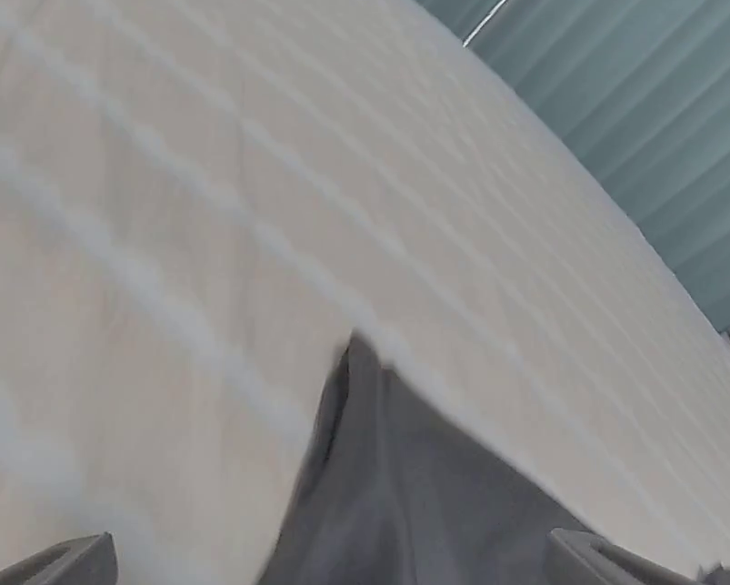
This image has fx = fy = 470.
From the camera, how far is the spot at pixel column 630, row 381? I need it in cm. 46.2
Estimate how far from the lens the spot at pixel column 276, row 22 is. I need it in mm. 425
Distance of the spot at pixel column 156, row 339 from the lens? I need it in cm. 16.7
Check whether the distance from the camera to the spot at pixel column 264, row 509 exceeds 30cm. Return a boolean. false
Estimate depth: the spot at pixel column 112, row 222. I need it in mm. 182
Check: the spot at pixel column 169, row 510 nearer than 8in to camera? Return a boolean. true
